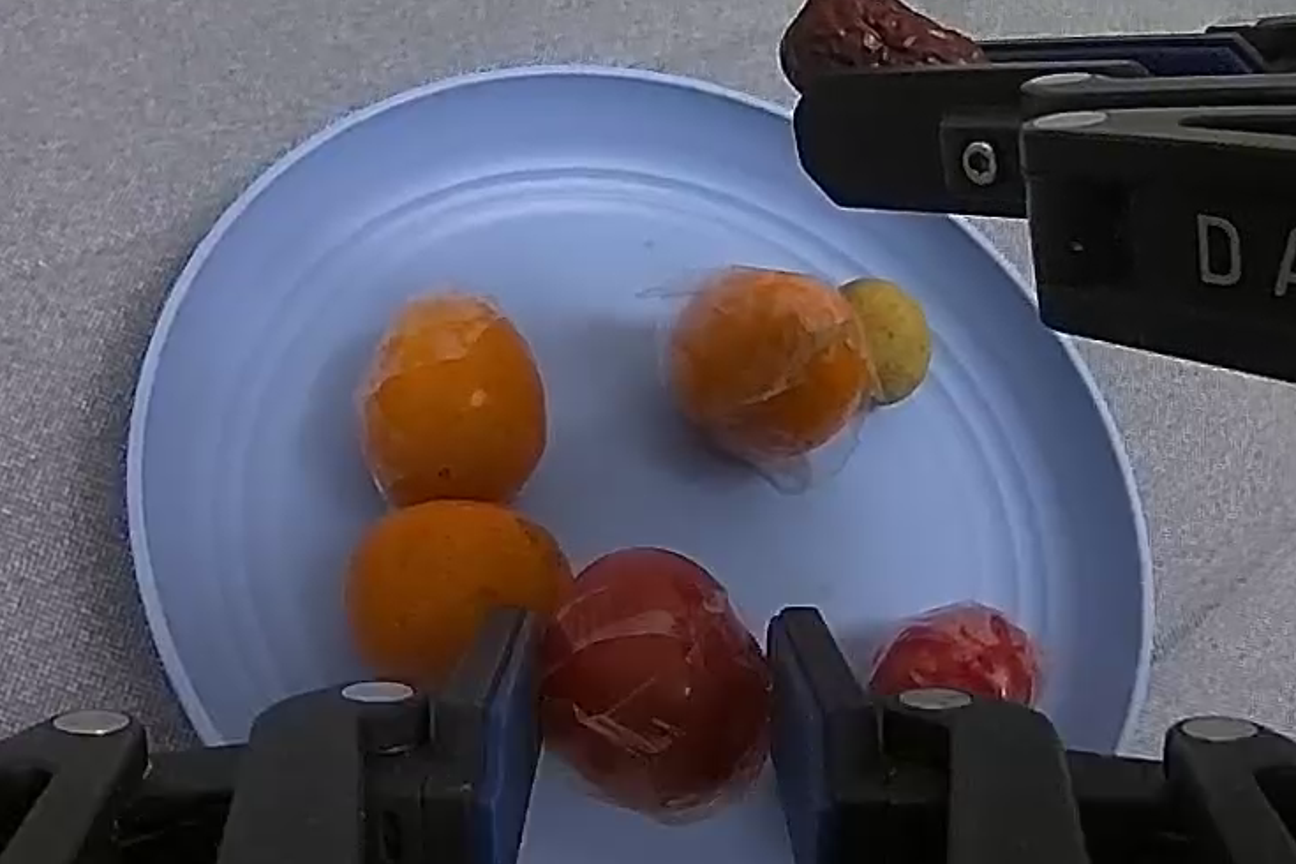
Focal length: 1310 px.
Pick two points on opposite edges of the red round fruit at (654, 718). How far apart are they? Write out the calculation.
Actual span ≈ 3.1 cm
Opposite edges: (654, 549), (654, 815)
Apparent span = 815 − 549 = 266 px
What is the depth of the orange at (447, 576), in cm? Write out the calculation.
Actual span ≈ 3.5 cm
Opposite edges: (352, 635), (534, 523)
Apparent span = √((534 − 352)² + (635 − 523)²) = 214 px
Depth = focal length × actual span ÷ apparent span = 1310 × 3.5 ÷ 214 = 21.4 cm
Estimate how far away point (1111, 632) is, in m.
0.246
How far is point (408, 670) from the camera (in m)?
0.201
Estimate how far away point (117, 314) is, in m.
0.245
